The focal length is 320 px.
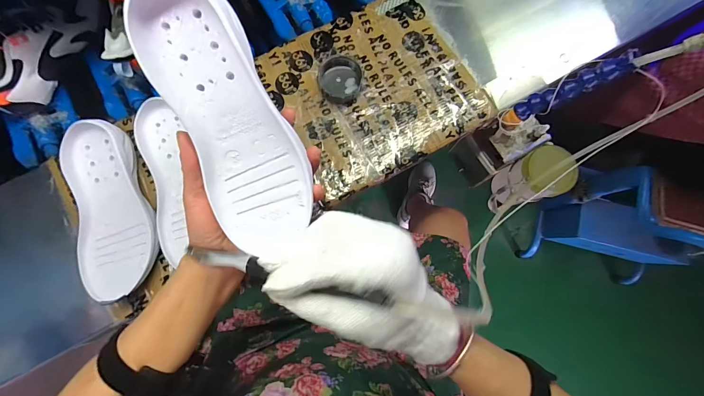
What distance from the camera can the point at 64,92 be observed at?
0.474 meters

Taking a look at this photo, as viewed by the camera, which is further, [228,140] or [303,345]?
[303,345]

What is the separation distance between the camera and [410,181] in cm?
115.4

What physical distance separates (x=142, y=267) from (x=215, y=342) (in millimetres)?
170

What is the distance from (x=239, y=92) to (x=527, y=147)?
443 mm

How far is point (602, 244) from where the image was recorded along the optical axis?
920 millimetres

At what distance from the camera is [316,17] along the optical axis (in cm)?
51.5

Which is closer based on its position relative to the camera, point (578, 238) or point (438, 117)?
point (438, 117)

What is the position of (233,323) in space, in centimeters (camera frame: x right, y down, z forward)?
(-17.5, 18.4, 46.8)

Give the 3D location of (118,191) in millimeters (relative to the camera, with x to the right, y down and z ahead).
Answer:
(-299, -8, 407)

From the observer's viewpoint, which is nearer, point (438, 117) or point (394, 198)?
point (438, 117)

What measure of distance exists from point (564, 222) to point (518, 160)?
646 millimetres

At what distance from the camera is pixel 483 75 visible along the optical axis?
1.173 metres

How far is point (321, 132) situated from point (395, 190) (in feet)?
2.407

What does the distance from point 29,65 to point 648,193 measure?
1144mm

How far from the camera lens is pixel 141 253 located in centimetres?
38.8

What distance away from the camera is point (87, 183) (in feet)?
1.298

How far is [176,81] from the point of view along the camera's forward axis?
24.0 centimetres

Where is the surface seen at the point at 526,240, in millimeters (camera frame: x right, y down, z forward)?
(636, 155, 1158)

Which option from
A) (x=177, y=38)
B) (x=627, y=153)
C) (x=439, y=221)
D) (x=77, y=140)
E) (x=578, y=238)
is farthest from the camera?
(x=578, y=238)

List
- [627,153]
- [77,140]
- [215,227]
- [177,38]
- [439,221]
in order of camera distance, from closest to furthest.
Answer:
1. [177,38]
2. [215,227]
3. [77,140]
4. [439,221]
5. [627,153]

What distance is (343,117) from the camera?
0.443 m

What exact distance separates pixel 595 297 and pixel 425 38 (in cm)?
137.3
